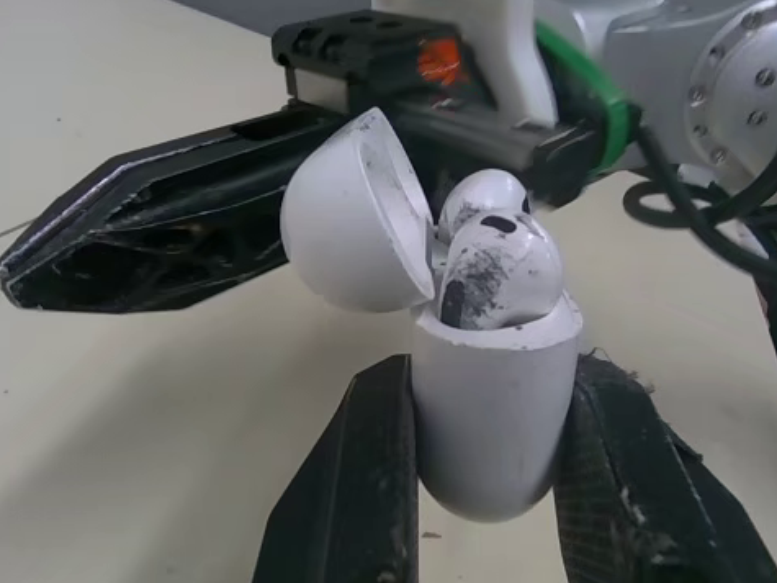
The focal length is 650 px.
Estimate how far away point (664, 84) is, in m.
0.192
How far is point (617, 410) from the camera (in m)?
0.072
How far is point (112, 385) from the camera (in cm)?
23.7
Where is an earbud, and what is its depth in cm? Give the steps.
Position in the image: (503, 279)
Edges: (445, 271), (561, 271)
Apparent size = 561 - 445 = 116 px
Real size ≈ 1.3 cm
Depth = focal length · real size / apparent size = 650 · 1.3 / 116 = 7.3 cm
